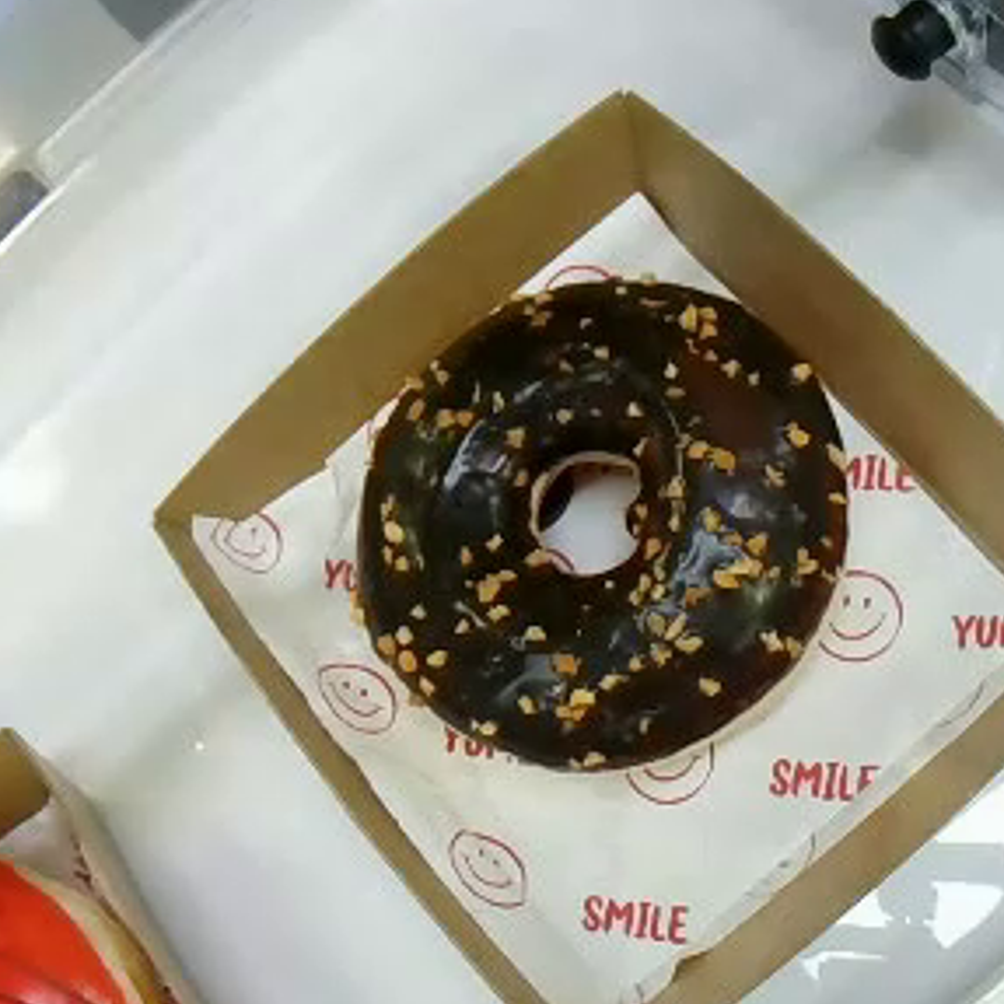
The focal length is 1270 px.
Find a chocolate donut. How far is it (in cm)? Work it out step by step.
Position in the image: (550, 662)
Opposite edges: (362, 524), (844, 524)
Span in the image = 844 − 362 = 482 px
Real span ≈ 8.8 cm
Depth = focal length × real span / span in the image = 1270 × 8.8 / 482 = 23.2 cm
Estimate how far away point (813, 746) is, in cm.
23.7
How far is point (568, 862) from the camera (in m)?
0.238
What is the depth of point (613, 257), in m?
0.252
